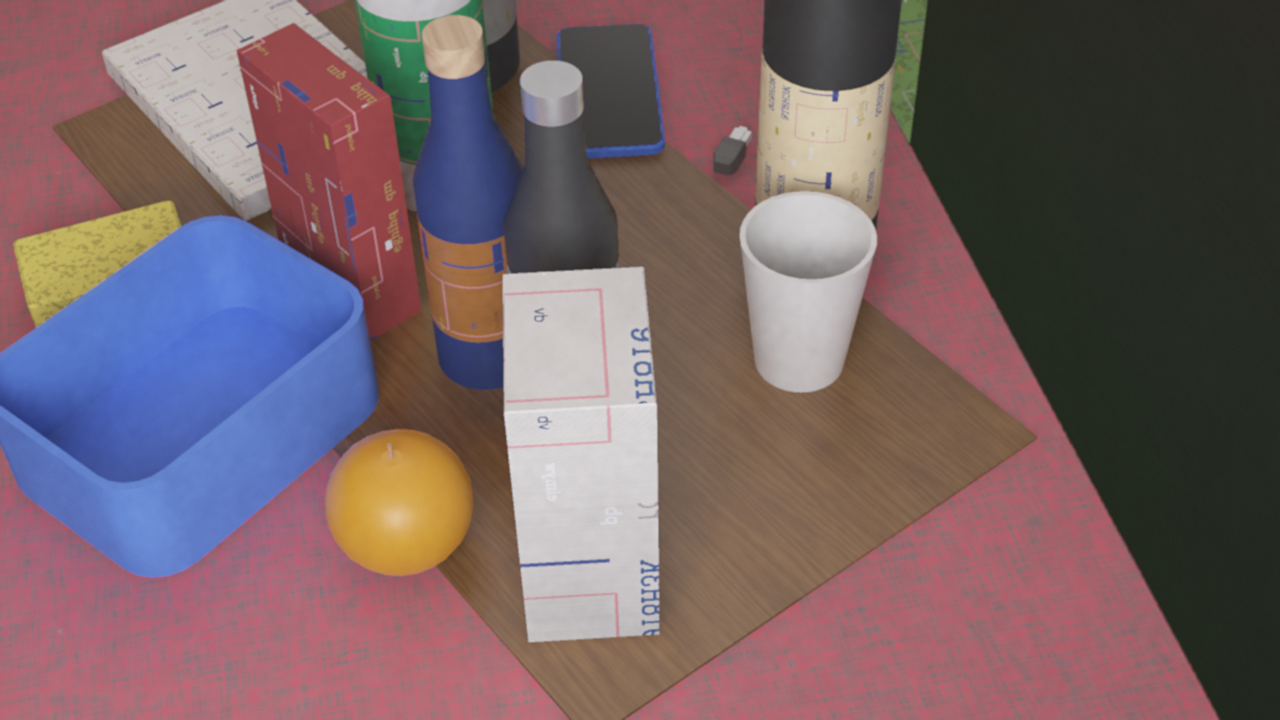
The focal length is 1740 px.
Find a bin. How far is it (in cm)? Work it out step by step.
Location: (179, 384)
Endpoints: (40, 506), (323, 268)
Apparent span = √((323 - 40)² + (506 - 268)²) = 370 px
Actual span ≈ 20.1 cm
Depth = focal length · actual span / apparent span = 1740 · 20.1 / 370 = 94.5 cm
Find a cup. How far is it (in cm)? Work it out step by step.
Location: (804, 310)
Endpoints: (769, 381), (820, 193)
Apparent span = √((820 - 769)² + (381 - 193)²) = 195 px
Actual span ≈ 11.3 cm
Depth = focal length · actual span / apparent span = 1740 · 11.3 / 195 = 100.8 cm
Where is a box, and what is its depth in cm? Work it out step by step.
Location: (332, 169)
Endpoints: (303, 30), (372, 339)
Apparent span = √((372 - 303)² + (339 - 30)²) = 317 px
Actual span ≈ 18.6 cm
Depth = focal length · actual span / apparent span = 1740 · 18.6 / 317 = 102.1 cm
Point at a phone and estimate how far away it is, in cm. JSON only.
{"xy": [616, 88], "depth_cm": 120.1}
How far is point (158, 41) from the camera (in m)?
1.228
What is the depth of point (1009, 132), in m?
1.486
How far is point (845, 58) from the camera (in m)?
0.949
